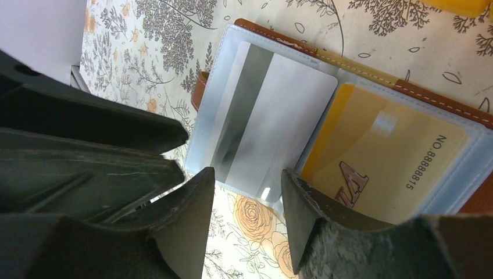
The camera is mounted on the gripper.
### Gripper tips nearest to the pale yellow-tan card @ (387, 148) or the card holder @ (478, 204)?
That would be the pale yellow-tan card.

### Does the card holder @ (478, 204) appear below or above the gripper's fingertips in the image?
The card holder @ (478, 204) appears below the gripper's fingertips in the image.

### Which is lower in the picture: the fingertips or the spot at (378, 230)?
In the picture, the spot at (378, 230) appears lower than the fingertips.

